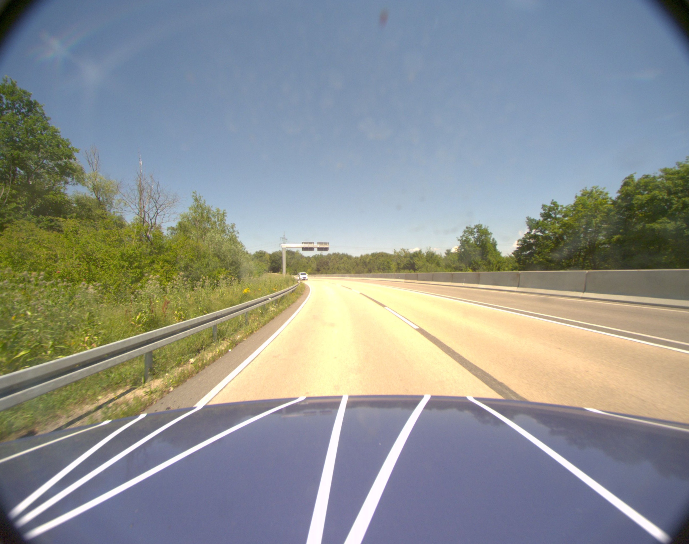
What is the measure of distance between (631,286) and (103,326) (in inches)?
624

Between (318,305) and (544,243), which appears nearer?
(318,305)

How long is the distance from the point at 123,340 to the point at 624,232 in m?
26.5

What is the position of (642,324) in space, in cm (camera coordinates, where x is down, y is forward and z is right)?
(126, 615, 755)

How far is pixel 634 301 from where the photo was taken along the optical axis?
27.1ft

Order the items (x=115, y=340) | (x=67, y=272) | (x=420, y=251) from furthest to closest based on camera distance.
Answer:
1. (x=420, y=251)
2. (x=67, y=272)
3. (x=115, y=340)

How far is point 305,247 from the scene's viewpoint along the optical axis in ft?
176

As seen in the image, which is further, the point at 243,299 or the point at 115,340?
the point at 243,299

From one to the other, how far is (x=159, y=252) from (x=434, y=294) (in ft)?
67.7

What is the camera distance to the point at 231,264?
2382 cm

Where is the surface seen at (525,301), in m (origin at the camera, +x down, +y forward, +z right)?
(1.19, 10.59, 7.85)

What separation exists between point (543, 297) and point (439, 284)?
10.8 meters

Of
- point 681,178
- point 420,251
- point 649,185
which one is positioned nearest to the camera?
point 681,178

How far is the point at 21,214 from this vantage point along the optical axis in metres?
13.4

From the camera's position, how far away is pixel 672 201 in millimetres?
12411

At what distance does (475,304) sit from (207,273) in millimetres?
19379

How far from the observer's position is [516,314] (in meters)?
7.98

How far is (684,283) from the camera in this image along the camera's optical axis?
282 inches

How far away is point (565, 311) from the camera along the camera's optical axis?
26.4 ft

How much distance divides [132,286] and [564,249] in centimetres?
3410

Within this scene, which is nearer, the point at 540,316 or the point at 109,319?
the point at 109,319

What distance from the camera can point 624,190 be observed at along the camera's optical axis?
1582 centimetres

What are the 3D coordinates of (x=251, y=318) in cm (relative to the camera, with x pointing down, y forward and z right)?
(181, 1003, -392)
